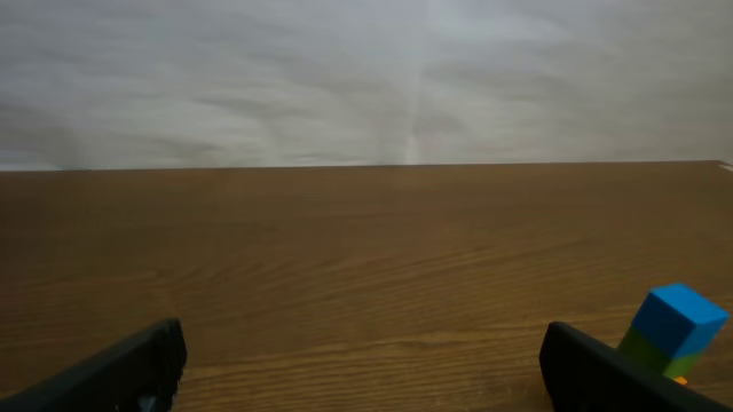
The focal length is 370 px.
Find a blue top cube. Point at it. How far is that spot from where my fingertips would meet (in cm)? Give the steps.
Where the fingertips would meet: at (359, 344), depth ≈ 9.6 cm
Blue top cube: at (677, 325), depth ≈ 21.5 cm
Forward = object depth - fingertip depth = 21.5 - 9.6 = 11.9 cm
Right of the fingertips ≈ 18.6 cm
Down from the fingertips ≈ 3.4 cm
Total distance = √(forward² + right² + down²) = √(11.9² + 18.6² + 3.4²) = 22.3 cm
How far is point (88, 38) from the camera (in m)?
0.49
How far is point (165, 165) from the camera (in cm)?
59.7
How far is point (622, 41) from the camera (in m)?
0.66
